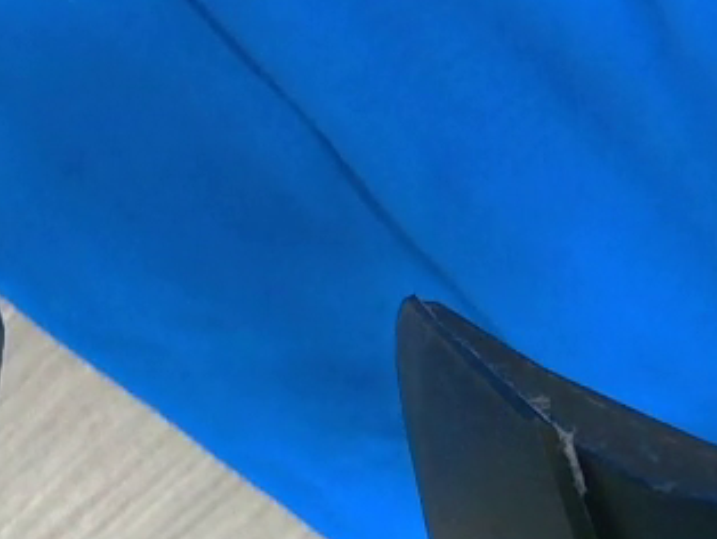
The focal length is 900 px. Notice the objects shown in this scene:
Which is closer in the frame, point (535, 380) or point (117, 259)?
point (535, 380)

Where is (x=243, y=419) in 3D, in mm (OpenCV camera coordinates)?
(-24, 30, 183)

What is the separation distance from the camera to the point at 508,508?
0.103 metres

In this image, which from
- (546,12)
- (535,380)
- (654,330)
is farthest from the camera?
(654,330)

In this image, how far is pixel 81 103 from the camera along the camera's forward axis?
6.21 inches

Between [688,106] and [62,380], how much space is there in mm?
129

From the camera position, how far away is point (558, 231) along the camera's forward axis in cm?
16.9

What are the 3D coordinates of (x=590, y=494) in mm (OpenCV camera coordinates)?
(20, 19, 83)

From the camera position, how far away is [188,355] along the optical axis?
17.7cm

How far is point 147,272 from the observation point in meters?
0.171

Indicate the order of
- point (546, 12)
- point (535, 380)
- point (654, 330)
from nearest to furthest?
point (535, 380)
point (546, 12)
point (654, 330)

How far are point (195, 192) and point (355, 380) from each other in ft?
0.160

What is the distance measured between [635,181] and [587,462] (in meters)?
0.091

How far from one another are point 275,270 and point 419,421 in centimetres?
4.4

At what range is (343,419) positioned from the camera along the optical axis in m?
0.183

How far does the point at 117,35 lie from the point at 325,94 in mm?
38

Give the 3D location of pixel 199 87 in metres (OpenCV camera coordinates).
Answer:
(-0.028, -0.033, 0.157)

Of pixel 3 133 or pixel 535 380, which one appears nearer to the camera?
pixel 535 380

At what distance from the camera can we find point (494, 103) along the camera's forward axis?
160 millimetres

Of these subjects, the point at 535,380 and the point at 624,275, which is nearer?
the point at 535,380

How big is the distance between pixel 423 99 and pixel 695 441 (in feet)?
0.269

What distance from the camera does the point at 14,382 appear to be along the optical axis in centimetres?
18.1

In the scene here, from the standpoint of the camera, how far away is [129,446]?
18.8 cm
